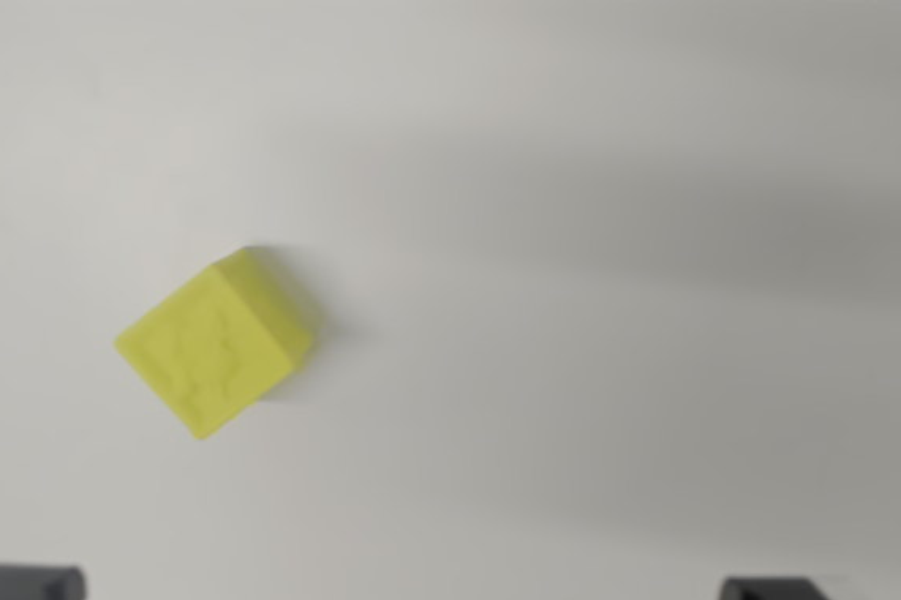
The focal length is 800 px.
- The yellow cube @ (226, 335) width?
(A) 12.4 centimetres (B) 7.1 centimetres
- B
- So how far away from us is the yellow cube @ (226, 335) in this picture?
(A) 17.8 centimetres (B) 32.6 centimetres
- B
